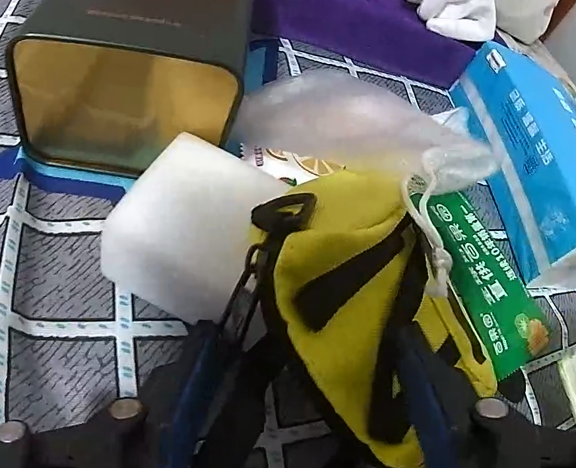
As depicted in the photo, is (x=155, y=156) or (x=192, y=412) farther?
(x=155, y=156)

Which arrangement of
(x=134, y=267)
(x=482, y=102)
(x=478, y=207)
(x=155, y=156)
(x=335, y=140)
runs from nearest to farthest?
(x=134, y=267), (x=155, y=156), (x=335, y=140), (x=478, y=207), (x=482, y=102)

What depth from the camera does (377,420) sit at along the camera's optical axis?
101mm

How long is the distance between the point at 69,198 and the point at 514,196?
0.223 meters

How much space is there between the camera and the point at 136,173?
0.153 metres

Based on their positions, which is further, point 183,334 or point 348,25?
point 348,25

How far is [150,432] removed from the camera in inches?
2.76

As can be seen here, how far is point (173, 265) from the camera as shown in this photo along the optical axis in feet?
0.350

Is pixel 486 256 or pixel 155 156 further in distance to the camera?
pixel 486 256

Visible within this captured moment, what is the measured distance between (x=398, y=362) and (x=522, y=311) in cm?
11.2

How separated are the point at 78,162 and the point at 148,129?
38 millimetres

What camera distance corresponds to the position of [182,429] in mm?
76

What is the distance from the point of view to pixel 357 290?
0.352 feet

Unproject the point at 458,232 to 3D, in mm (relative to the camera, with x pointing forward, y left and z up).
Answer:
(191, -85, 0)

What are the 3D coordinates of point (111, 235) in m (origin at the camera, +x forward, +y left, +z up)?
(0.104, 0.049, -0.001)

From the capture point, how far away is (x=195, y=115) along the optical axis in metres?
0.127

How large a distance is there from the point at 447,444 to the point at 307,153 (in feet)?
0.453

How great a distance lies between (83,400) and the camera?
0.339 ft

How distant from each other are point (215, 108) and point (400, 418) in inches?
4.33

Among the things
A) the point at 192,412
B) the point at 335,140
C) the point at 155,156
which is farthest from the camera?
the point at 335,140

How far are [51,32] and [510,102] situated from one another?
23.6 centimetres

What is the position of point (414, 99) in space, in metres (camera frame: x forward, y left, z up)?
(0.248, -0.082, 0.089)

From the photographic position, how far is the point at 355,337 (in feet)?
0.342
